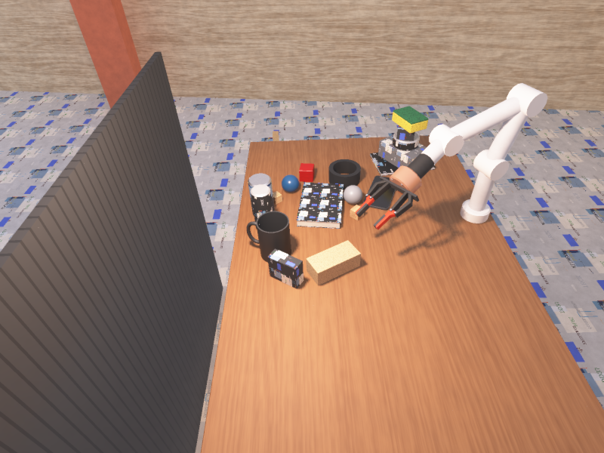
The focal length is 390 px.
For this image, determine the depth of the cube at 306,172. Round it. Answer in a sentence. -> The camera is 126 cm from the cube at 306,172.
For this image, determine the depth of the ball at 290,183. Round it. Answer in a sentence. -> The camera is 121 cm from the ball at 290,183.
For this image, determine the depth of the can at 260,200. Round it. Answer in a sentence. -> The camera is 103 cm from the can at 260,200.
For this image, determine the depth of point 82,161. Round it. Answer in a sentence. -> The camera is 80 cm from point 82,161.
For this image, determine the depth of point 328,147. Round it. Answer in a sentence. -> The camera is 144 cm from point 328,147.
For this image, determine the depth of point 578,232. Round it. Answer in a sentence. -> The camera is 231 cm from point 578,232.
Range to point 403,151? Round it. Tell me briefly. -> 128 cm.
